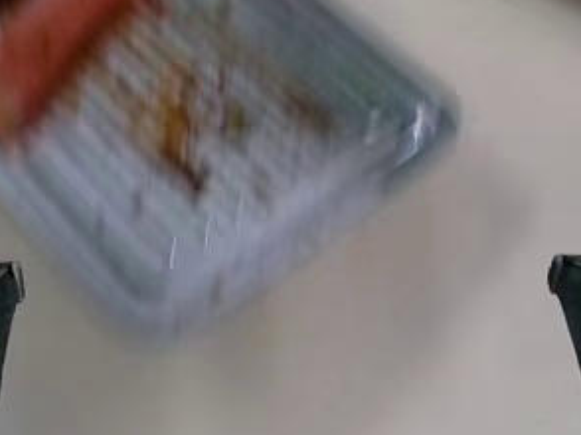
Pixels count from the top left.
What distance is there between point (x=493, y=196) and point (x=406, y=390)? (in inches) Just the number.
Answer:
3.3
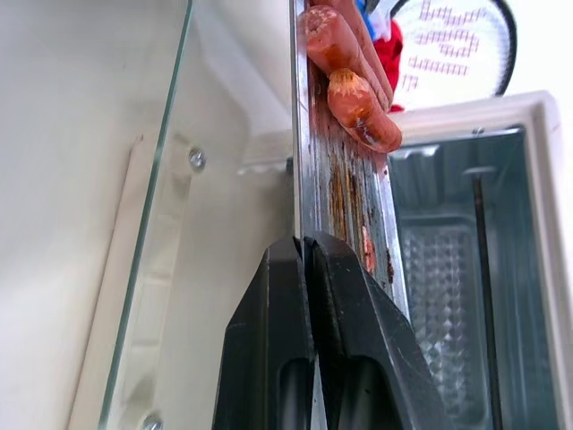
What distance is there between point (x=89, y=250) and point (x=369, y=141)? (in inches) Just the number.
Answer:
5.2
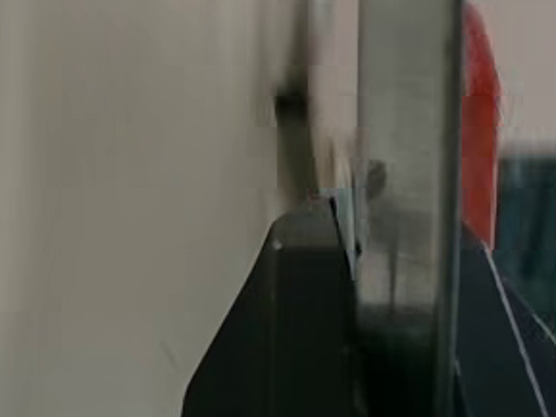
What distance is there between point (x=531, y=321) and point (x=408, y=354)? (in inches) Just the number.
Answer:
0.6
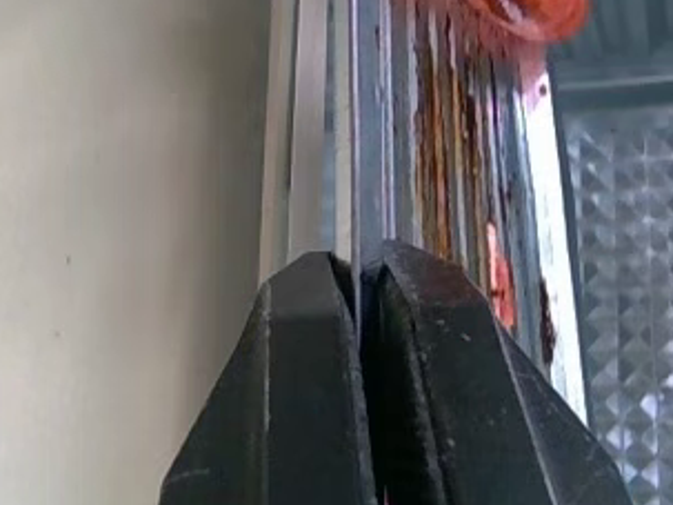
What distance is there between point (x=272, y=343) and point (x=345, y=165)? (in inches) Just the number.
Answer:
1.2
